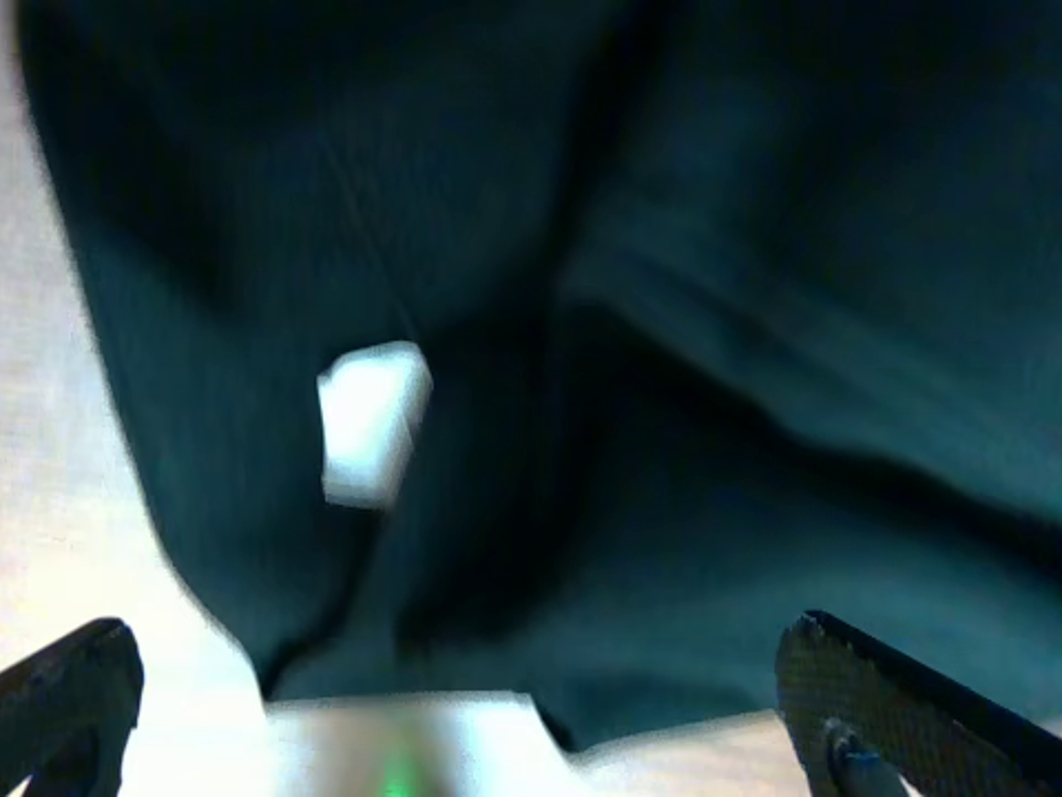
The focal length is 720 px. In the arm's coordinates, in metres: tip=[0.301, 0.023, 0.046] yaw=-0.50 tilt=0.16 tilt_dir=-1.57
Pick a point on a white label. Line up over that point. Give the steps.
White label: at (375, 421)
Where the gripper would land: (436, 441)
Offset right in the image ≈ -0.011 m
Offset up in the image ≈ -0.004 m
Image right, in the arm's axes = (cos(yaw), sin(yaw)) = (cos(-0.50), sin(-0.50)) = (0.878, -0.479)
Image up, in the arm's axes = (-sin(yaw), cos(yaw)) = (0.479, 0.878)
Move = offset right · image right + offset up · image up = -0.011 · (0.878, -0.479) + (-0.004) · (0.479, 0.878) = (-0.012, 0.002) m
Goal = tip + move = (0.301, 0.023) + (-0.012, 0.002) = (0.289, 0.025) m
Distance to move = √((-0.012)² + 0.002²) = 0.012 m
Lined up before moving (within 0.02 m)? 0.012 < 0.02, so yes
